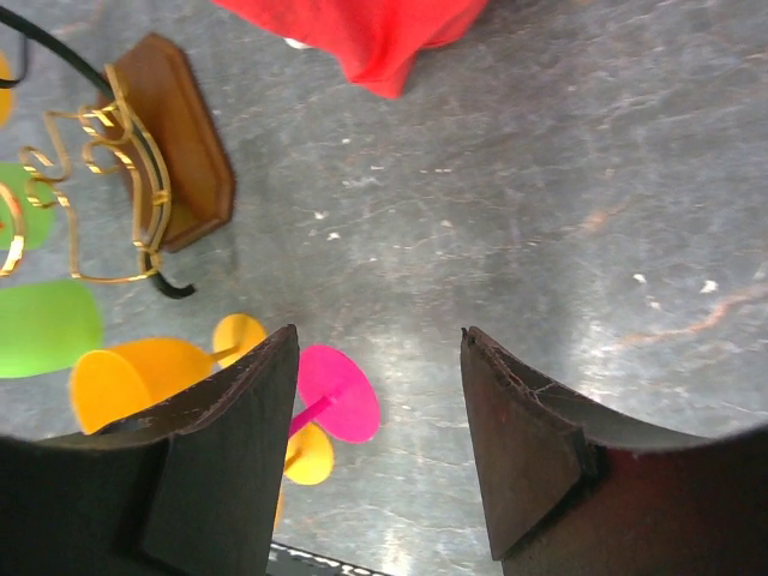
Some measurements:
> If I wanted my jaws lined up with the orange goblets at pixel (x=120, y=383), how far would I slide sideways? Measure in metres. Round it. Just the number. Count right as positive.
-0.22
